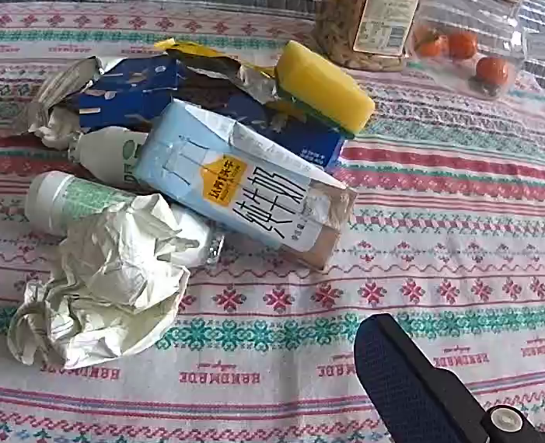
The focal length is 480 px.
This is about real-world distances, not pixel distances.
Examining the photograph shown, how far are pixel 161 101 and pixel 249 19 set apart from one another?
0.728 feet

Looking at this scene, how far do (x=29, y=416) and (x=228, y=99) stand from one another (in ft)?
0.91

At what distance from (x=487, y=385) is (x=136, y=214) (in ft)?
0.73

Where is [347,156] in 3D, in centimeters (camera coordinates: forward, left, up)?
(36.6, -5.9, 4.9)

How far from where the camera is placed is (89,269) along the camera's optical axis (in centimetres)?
20.0

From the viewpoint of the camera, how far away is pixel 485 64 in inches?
19.78

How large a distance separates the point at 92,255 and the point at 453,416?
0.17 m

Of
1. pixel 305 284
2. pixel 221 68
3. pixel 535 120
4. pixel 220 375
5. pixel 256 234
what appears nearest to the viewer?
pixel 220 375

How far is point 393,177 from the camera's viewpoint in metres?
0.36

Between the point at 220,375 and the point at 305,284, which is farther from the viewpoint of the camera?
the point at 305,284

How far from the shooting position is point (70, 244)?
0.20 m

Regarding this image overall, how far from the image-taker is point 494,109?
0.48 metres

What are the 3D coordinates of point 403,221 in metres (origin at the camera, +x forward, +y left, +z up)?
(0.333, -0.093, -0.001)

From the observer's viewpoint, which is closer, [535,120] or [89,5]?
[89,5]

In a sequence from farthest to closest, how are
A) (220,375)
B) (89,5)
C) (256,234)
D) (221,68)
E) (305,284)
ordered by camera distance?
(89,5), (221,68), (305,284), (256,234), (220,375)

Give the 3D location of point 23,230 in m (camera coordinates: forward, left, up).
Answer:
(0.268, 0.152, -0.007)

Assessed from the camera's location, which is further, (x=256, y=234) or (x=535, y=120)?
(x=535, y=120)

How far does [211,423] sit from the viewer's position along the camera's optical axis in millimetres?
218

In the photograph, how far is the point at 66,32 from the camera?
41.9cm

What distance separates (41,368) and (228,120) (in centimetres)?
16.9

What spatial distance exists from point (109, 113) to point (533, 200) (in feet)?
1.18

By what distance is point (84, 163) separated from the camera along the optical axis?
0.29 m

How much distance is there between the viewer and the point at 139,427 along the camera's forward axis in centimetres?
20.8
